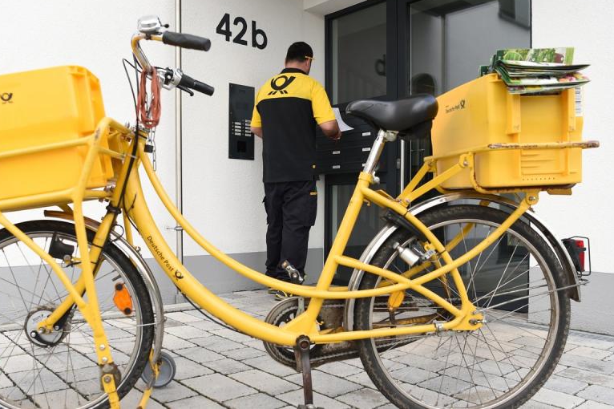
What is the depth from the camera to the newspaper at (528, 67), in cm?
189.6
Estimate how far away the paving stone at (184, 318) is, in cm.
385.4
